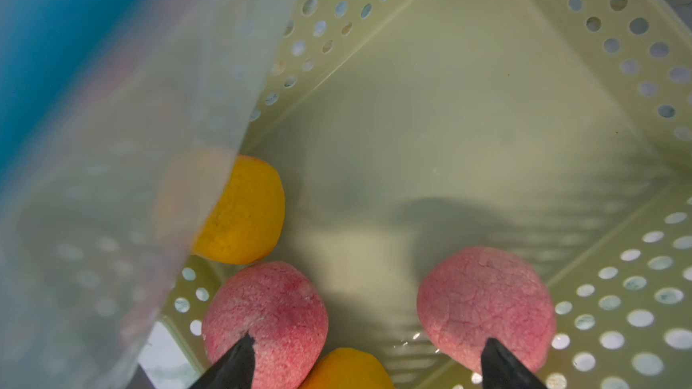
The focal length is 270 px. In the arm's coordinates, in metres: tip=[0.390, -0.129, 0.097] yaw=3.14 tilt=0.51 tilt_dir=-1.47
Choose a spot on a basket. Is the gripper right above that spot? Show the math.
Basket: at (444, 99)
Spot straight below the gripper: (370, 286)
Error right in the picture ~ 0.049 m
Error up in the picture ~ 0.116 m
Picture right, in the arm's axes = (cos(yaw), sin(yaw)) = (cos(3.14), sin(3.14)) = (-1.000, 0.002)
Picture up, in the arm's axes = (-sin(yaw), cos(yaw)) = (-0.002, -1.000)
Move = error right * picture right + error up * picture up = 0.049 * (-1.000, 0.002) + 0.116 * (-0.002, -1.000) = (-0.049, -0.116) m
Goal = tip + move = (0.390, -0.129) + (-0.049, -0.116) = (0.341, -0.245) m
Length of the move = sqrt((-0.049)**2 + (-0.116)**2) = 0.126 m
Lined up (within 0.02 m)? 0.126 >= 0.02, so no
